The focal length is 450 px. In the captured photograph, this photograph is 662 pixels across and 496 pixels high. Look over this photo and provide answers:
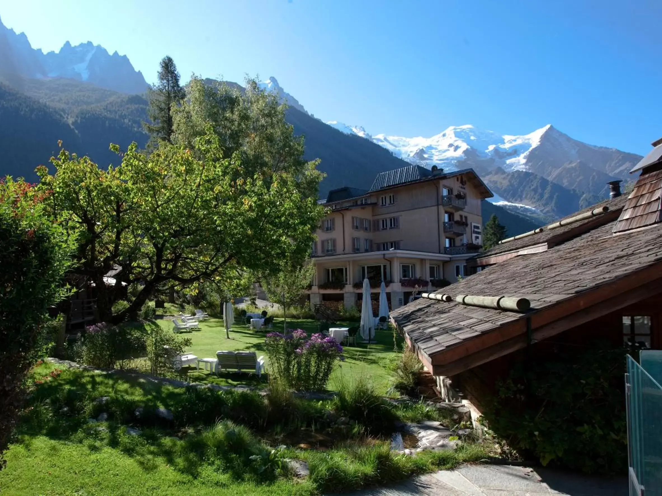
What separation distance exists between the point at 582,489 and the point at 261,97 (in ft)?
88.8

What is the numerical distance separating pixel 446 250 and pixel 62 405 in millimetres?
37872

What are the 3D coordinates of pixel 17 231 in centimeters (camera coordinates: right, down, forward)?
(-279, -15, 384)

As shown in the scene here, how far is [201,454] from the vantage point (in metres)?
5.90

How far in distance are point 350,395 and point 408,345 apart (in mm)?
3192

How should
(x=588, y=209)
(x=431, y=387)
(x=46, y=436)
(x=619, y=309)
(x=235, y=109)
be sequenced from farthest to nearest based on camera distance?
1. (x=235, y=109)
2. (x=588, y=209)
3. (x=431, y=387)
4. (x=46, y=436)
5. (x=619, y=309)

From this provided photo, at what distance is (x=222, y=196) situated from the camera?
13.6 meters

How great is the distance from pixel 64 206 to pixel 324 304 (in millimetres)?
23375

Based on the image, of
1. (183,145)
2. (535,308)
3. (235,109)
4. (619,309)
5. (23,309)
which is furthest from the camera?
(235,109)

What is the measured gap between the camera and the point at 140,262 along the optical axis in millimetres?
14508

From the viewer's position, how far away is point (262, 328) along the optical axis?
25.0 metres

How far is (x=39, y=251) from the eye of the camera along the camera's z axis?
401 centimetres

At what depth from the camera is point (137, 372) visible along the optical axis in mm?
10466

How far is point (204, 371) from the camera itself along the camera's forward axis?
13.3m

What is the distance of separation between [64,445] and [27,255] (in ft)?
11.8

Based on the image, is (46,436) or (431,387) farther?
(431,387)

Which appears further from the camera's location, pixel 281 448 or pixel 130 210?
pixel 130 210

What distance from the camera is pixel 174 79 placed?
3819cm

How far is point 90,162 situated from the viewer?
12777 millimetres

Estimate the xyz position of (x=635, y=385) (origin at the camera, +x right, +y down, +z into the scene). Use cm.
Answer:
(205, 93, 317)

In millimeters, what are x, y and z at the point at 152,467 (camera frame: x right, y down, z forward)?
(-2227, 2732, 5465)

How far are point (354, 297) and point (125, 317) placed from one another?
24.9 meters

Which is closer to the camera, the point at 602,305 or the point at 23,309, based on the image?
the point at 23,309
